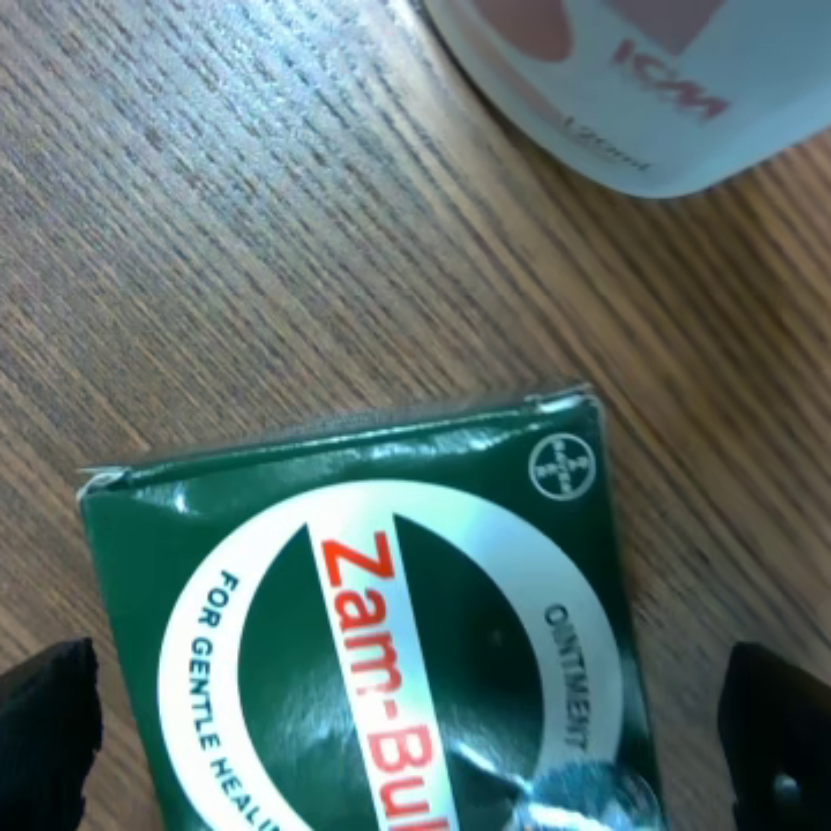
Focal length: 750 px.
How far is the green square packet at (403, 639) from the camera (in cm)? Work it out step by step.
Physical size ≈ 6.4 cm
Edge pixels: (127, 682), (627, 605)
Apparent size = √((627 − 127)² + (682 − 605)²) = 506 px
Depth = focal length × physical size ÷ apparent size = 750 × 6.4 ÷ 506 = 9.5 cm
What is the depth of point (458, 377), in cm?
11.3
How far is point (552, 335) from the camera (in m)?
0.112
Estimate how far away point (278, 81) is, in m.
0.110
